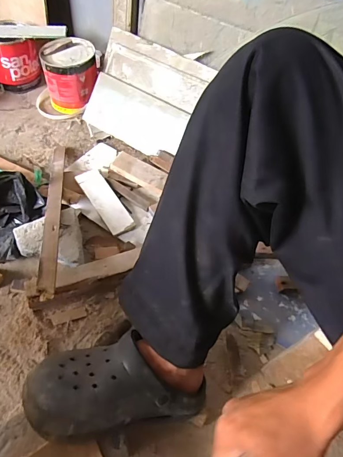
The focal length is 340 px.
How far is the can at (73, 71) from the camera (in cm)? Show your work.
Edge pixels: (69, 37), (69, 115)
True size ≈ 22.9 cm
Size in the image = 115 − 37 = 78 px
Distance = focal length × true size / size in the image = 340 × 22.9 / 78 = 99.8 cm
